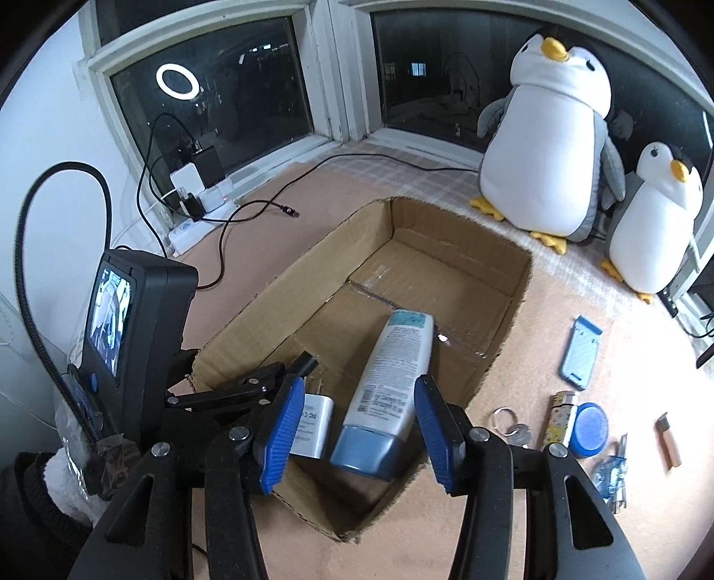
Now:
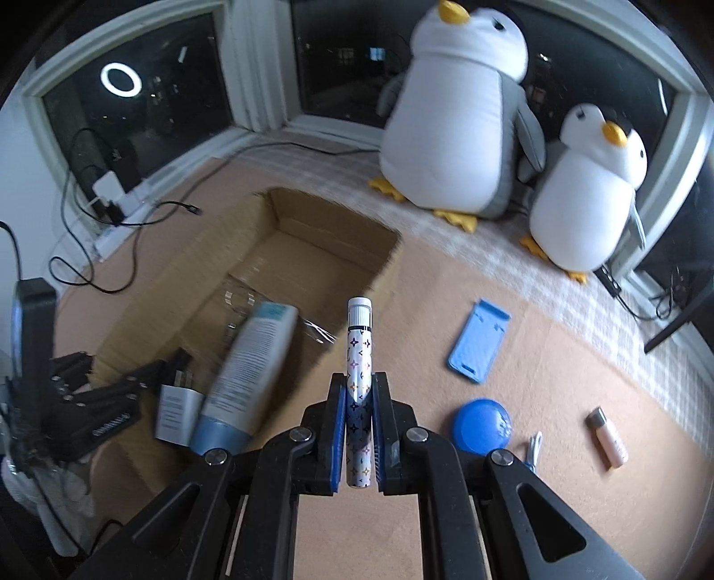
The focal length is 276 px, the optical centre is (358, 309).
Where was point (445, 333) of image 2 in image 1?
[556, 345]
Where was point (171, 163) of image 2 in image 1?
[251, 164]
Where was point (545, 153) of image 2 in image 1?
[625, 185]
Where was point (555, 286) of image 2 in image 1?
[630, 305]
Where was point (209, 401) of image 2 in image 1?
[354, 409]
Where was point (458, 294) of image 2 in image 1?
[561, 310]
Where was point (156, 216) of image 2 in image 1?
[244, 214]
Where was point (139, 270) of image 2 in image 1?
[227, 267]
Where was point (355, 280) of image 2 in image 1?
[482, 294]
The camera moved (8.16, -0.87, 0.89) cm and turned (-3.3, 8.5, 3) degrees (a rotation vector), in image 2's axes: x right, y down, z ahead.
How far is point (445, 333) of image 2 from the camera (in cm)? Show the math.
In image 1: (556, 345)
Lens distortion: too large to triangulate
Estimated depth ≈ 23.4 cm
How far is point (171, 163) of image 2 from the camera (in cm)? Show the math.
In image 1: (251, 164)
Lens distortion: too large to triangulate
Estimated depth ≈ 39.4 cm
